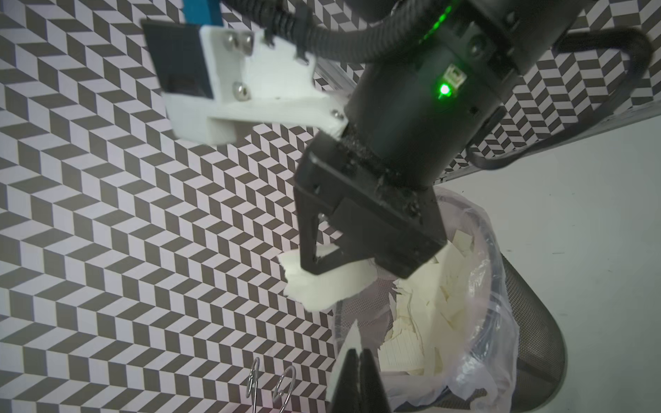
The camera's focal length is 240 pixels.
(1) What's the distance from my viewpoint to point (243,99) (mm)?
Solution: 117 mm
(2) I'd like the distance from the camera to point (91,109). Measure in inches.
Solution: 14.4 in
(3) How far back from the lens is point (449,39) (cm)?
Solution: 7.6 cm
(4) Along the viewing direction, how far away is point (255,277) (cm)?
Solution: 44.1 cm
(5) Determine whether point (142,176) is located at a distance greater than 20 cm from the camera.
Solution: yes
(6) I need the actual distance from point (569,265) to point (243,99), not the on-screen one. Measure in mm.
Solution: 497 mm
